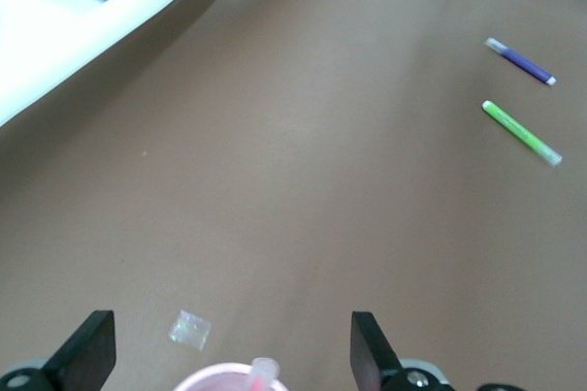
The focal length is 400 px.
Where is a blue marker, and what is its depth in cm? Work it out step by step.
Pixel: (510, 55)
Endpoints: (488, 40), (553, 83)
Size in the image = sqrt((553 - 488)**2 + (83 - 40)**2) = 78 px
Physical size ~ 13.4 cm
Depth = focal length * physical size / size in the image = 400 * 13.4 / 78 = 68.7 cm
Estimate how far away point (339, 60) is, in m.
0.617
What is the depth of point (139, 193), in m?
0.414
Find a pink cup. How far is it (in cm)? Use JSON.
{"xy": [217, 388], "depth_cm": 25.7}
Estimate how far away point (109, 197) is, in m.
0.404
